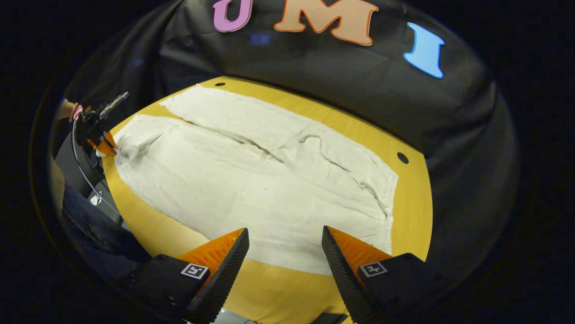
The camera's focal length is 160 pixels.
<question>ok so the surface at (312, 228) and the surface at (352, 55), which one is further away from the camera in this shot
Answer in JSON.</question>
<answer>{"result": "surface at (352, 55)"}</answer>
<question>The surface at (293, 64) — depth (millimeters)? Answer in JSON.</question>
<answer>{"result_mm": 451}</answer>
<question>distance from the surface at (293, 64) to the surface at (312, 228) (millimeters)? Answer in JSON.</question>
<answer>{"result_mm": 559}</answer>
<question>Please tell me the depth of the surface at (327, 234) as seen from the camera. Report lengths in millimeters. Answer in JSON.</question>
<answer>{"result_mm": 129}</answer>
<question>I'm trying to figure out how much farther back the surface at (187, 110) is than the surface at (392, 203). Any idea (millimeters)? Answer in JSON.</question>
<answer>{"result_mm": 154}</answer>
